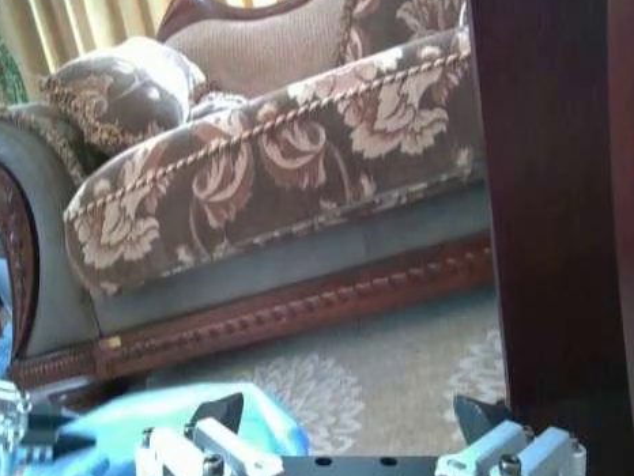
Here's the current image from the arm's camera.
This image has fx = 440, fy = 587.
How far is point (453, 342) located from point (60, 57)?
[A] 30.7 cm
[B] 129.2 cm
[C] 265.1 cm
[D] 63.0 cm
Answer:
C
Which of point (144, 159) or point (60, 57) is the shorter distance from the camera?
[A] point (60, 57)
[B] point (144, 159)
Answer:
B
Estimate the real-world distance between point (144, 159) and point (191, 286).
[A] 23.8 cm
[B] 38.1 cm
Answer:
A
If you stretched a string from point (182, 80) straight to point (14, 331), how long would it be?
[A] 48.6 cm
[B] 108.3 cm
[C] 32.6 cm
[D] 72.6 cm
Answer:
D
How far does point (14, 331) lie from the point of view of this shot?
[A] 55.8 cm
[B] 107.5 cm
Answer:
B
